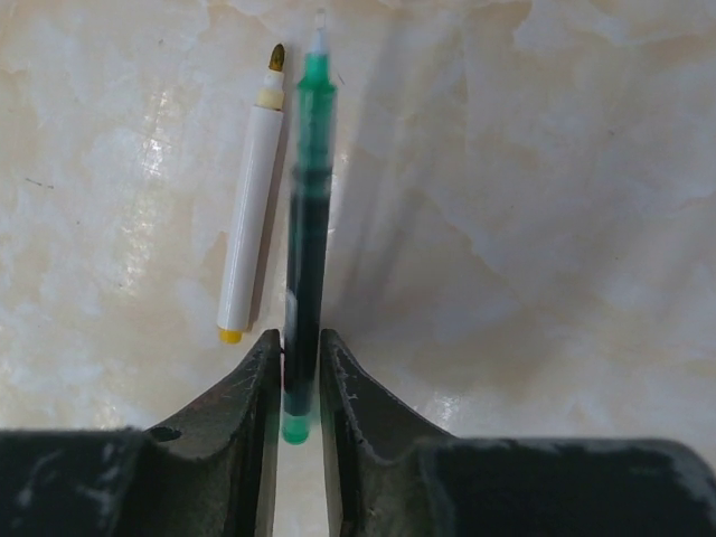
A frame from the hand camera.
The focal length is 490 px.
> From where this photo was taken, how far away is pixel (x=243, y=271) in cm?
It's 14.4 cm away.
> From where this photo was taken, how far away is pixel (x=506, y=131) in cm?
It's 12.6 cm away.
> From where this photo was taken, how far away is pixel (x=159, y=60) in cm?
It's 14.0 cm away.
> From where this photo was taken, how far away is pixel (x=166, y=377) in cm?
It's 17.1 cm away.
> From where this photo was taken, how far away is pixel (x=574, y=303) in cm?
It's 13.4 cm away.
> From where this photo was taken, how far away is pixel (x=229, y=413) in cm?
It's 8.1 cm away.
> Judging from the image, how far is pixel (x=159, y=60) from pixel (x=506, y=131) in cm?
Around 10.2 cm.
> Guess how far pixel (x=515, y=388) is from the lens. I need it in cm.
14.4 cm, roughly.
